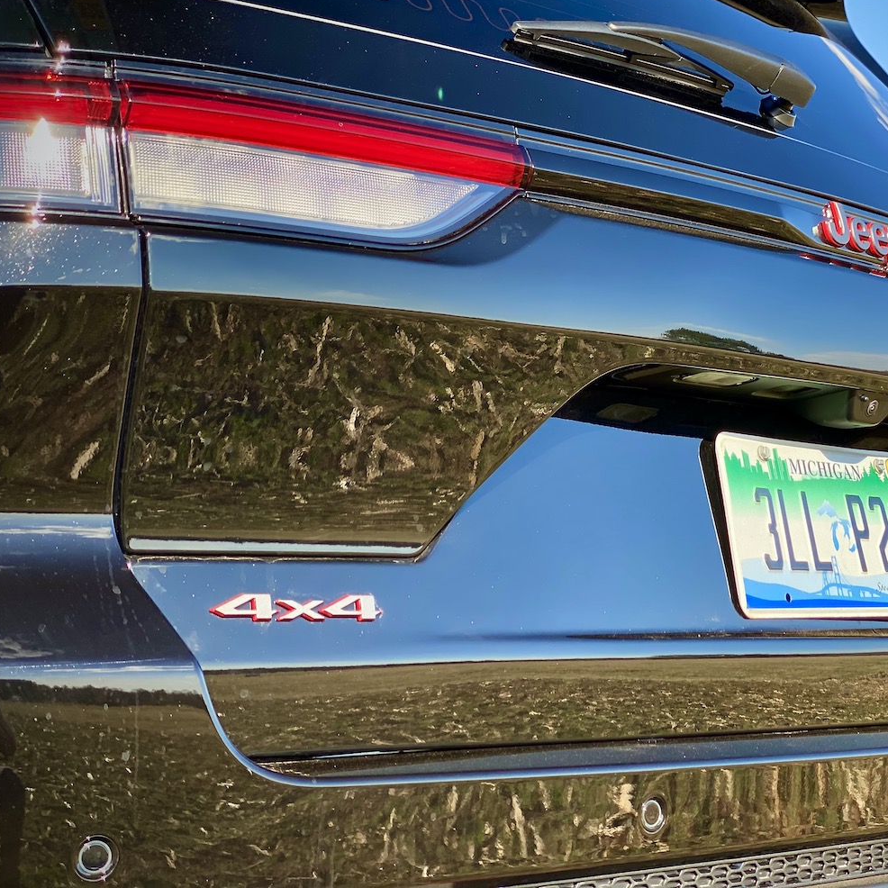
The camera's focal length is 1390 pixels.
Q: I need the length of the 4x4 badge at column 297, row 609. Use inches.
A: 6 in.
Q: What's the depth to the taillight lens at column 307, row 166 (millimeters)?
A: 1156 mm.
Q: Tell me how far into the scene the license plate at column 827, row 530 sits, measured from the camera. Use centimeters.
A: 148 cm.
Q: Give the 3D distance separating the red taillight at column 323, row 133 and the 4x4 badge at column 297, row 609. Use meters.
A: 0.40 m.
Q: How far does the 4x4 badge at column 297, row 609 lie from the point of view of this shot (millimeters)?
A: 1139 mm.
